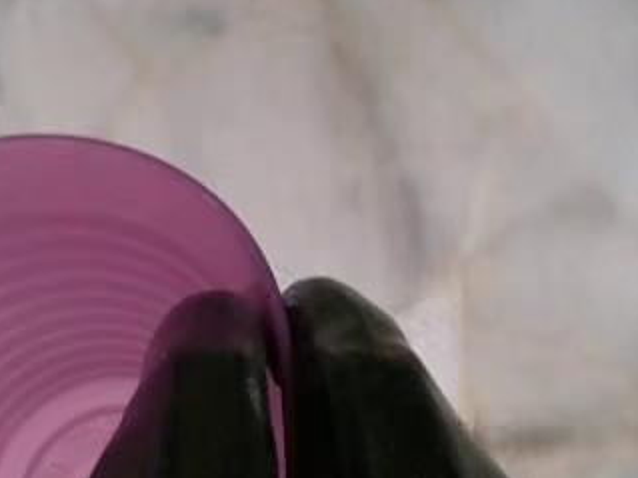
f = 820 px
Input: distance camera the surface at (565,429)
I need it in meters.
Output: 0.691 m or so.
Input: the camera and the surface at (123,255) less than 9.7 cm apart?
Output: nope
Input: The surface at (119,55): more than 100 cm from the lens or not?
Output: nope
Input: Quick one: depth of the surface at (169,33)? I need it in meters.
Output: Around 0.791 m.
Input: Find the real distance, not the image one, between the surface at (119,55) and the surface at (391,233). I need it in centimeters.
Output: Roughly 31.4 cm in a straight line.
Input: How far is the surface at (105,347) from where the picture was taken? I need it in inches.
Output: The camera is 5.3 in from the surface at (105,347).
